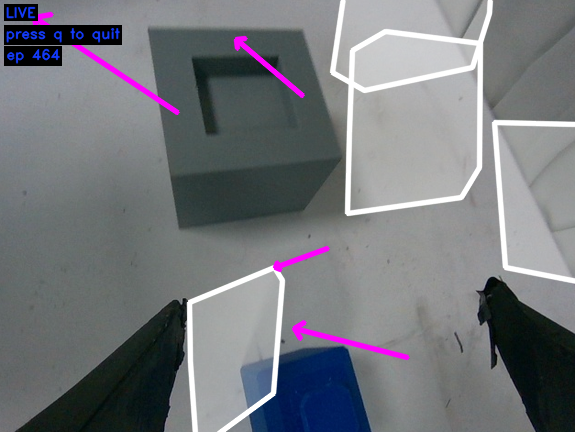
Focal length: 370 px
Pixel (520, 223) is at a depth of 0.316m.
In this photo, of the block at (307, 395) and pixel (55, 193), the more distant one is pixel (55, 193).
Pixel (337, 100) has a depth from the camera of 0.319m.
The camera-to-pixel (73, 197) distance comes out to 0.235m.
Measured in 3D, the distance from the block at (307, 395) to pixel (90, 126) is 0.228m.
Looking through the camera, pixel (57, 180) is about 0.237m away.
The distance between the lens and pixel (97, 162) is 0.248m.
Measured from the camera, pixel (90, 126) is 0.256m away.
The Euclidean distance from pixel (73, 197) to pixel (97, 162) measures 0.029m.
